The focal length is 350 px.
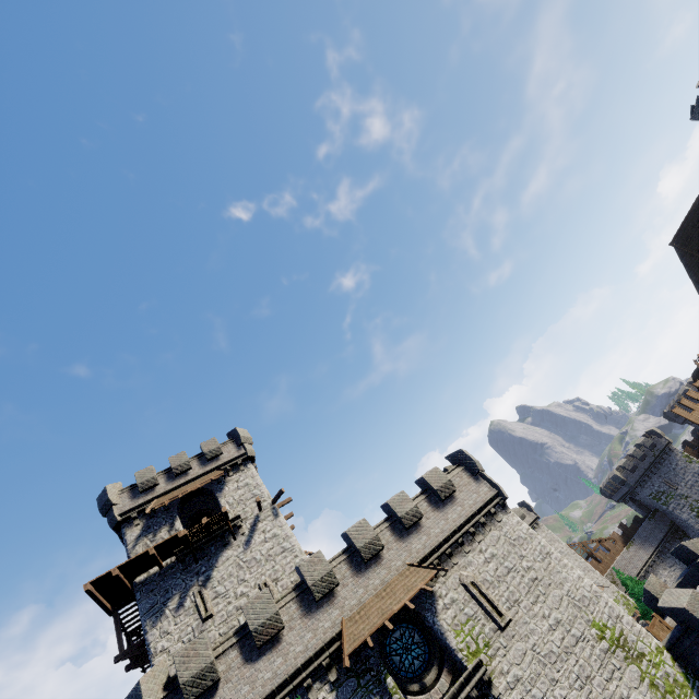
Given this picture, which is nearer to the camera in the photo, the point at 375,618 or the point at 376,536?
the point at 375,618

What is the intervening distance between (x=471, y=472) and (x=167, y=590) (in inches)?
819

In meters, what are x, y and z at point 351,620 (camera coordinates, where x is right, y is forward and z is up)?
(0.08, 16.25, -12.62)

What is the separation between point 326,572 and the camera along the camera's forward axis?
17500 mm

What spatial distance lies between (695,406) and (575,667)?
92.5ft

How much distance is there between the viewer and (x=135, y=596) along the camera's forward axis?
72.1 ft

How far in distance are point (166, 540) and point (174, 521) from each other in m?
3.07

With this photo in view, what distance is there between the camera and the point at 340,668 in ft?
50.2

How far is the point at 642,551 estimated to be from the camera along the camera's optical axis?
169 ft

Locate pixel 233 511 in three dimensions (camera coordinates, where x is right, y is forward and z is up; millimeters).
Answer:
(-8768, 26344, -12225)

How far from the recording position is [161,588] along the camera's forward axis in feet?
72.7

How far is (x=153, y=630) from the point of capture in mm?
20406

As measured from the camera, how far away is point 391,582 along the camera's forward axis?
58.0ft

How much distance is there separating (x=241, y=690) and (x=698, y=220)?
51.7 m

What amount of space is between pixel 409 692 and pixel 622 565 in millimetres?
53952

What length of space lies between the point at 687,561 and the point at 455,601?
1593 cm

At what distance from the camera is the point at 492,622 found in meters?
16.9

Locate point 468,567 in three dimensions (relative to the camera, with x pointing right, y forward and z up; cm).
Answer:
(639, 1884, -1175)

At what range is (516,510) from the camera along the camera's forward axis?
2156 inches

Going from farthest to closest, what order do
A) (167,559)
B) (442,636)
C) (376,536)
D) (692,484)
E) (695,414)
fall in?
(692,484) → (695,414) → (167,559) → (376,536) → (442,636)

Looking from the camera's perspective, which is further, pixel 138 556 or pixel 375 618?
pixel 138 556

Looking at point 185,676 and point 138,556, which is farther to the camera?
point 138,556

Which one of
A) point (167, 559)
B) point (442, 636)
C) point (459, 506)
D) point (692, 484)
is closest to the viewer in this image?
point (442, 636)
